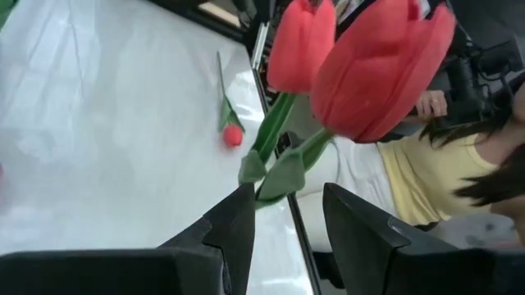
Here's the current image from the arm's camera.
Q: gap between jaw tips and the orange tulip at (305,36)?
A: 0.064 m
